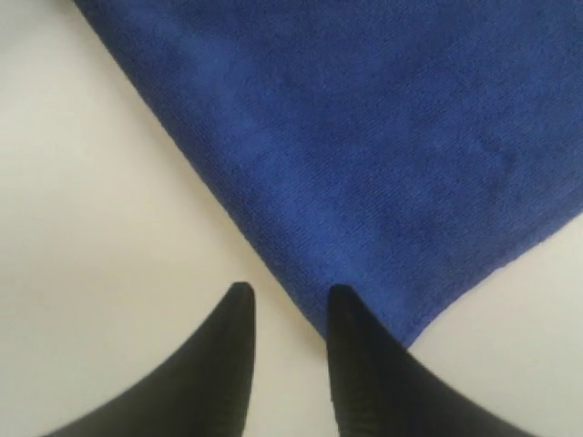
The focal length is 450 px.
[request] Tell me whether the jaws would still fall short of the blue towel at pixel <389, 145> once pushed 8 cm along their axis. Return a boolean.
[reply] false
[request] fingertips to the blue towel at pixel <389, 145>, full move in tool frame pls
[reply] right 3.6 cm; up 3.4 cm; forward 5.5 cm
